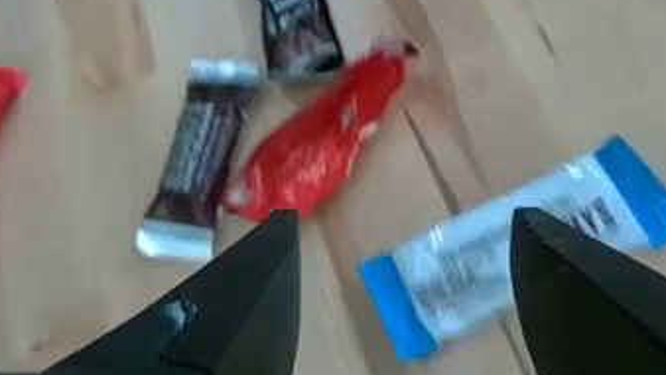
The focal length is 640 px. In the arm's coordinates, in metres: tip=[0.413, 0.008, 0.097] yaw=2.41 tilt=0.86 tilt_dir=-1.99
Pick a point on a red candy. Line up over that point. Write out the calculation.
Red candy: pixel (296, 170)
Where the gripper would land: (508, 331)
Error right in the picture ≈ -0.063 m
Error up in the picture ≈ 0.052 m
Picture right, in the arm's axes = (cos(yaw), sin(yaw)) = (cos(2.41), sin(2.41)) = (-0.744, 0.668)
Picture up, in the arm's axes = (-sin(yaw), cos(yaw)) = (-0.668, -0.744)
Move = error right * picture right + error up * picture up = -0.063 * (-0.744, 0.668) + 0.052 * (-0.668, -0.744) = (0.012, -0.081) m
Goal = tip + move = (0.413, 0.008) + (0.012, -0.081) = (0.425, -0.073) m
Length of the move = sqrt(0.012^2 + (-0.081)^2) = 0.082 m
Lined up before the move (within 0.02 m)? 0.082 >= 0.02, so no
